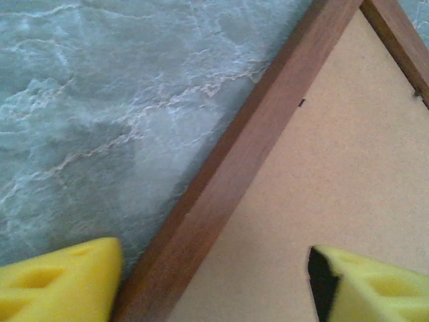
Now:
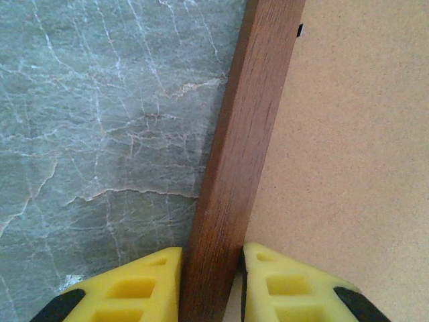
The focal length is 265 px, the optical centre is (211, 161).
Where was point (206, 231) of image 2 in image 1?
moved
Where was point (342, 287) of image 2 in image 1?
on the gripper
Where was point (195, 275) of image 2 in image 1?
moved
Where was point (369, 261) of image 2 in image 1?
out of view
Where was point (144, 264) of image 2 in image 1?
on the gripper
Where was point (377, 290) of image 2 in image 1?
out of view
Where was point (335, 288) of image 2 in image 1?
on the gripper
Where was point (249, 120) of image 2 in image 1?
moved
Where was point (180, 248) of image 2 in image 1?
on the gripper
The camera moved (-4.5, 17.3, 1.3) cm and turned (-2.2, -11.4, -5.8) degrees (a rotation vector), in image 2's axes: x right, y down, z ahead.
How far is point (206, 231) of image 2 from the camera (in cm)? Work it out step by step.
In image 1: it moved, so can't triangulate
Depth ≈ 8.3 cm
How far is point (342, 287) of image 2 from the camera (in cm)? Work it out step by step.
In image 1: it moves with the camera, so can't triangulate
Depth ≈ 6.2 cm
